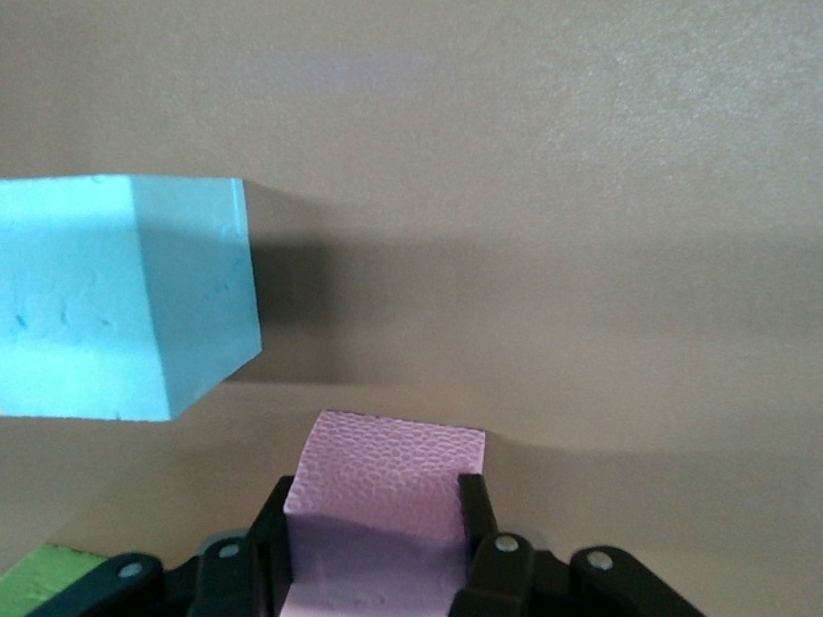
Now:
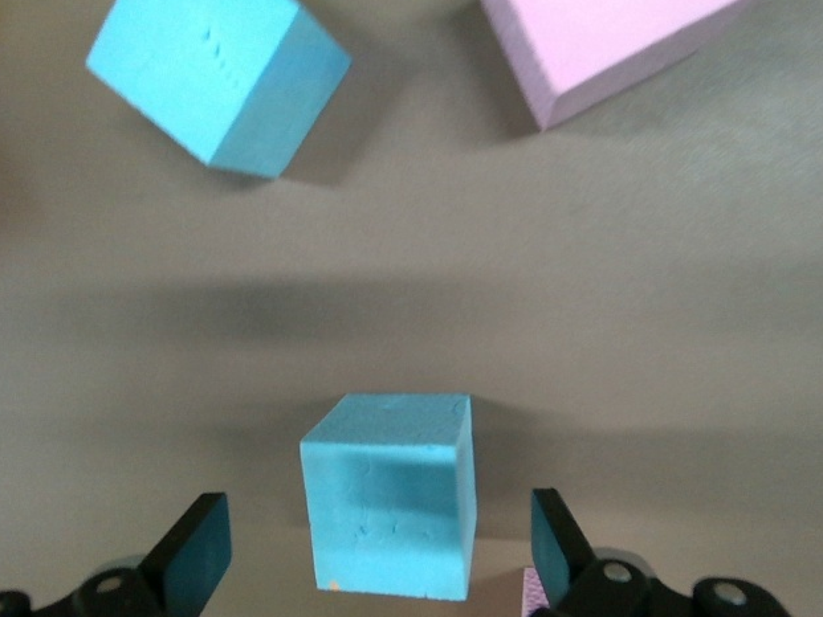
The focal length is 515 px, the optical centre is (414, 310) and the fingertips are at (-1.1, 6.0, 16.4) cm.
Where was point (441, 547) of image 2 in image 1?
[130, 342]
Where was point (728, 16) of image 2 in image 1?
out of view
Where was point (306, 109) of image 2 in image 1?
out of view
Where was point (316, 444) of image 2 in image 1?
out of view
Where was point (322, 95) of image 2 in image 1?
out of view
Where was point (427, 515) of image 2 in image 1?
[105, 293]
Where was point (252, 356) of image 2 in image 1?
out of view
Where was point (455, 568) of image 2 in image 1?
[152, 373]
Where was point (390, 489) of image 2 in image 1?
[49, 253]
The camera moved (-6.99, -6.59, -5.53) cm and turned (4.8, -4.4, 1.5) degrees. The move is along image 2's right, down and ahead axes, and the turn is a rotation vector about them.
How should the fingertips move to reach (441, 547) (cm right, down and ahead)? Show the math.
In image 1: (130, 342)
Lens distortion: small
Without the rotation = (130, 342) rotated by (-4.8, 4.4, -1.5) degrees = (179, 390)
Parallax in x = 179 - 441 = -262 px
Pixels from centre = 179 - 414 = -235 px
Depth = (focal length × move right - pixels from centre × move ahead) / parallax = (515 × (-6.99) - (-235) × (-5.53)) / (-262) = (-3599.85 - 1299.55) / (-262) = -4899.4 / (-262) = 18.7 cm
Right of the camera = (x - centre x) × depth / focal length = (441 - 414) × 18.7 / 515 = 1.0 cm
Down from the camera = (y - centre y) × depth / focal length = (547 - 310) × 18.7 / 515 = 8.6 cm
From the fingertips = (right, down, depth) - fingertips = (1.0, 8.6, 18.7) - (-1.1, 6.0, 16.4) = (2.1, 2.6, 2.3) cm
Would closing now pinch that exact spot? no
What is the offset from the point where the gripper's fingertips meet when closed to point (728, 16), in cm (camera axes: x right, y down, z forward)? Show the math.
In image 1: out of view, so can't triangulate
Estimated depth ≈ 15.5 cm
Right of the camera ≈ 9.6 cm
Down from the camera ≈ -9.0 cm
From the fingertips = (right, down, depth) - fingertips = (9.6, -9.0, 15.5) - (-1.1, 6.0, 16.4) = (10.7, -15.0, -0.9) cm
Would closing now pinch that exact spot? no
